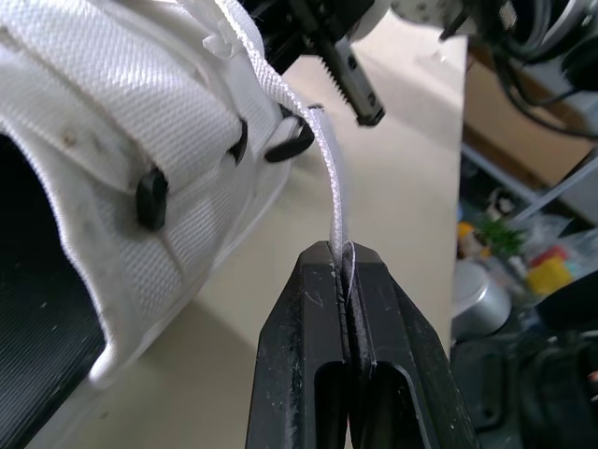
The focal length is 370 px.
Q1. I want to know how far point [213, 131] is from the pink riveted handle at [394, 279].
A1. I can't spot any pink riveted handle.

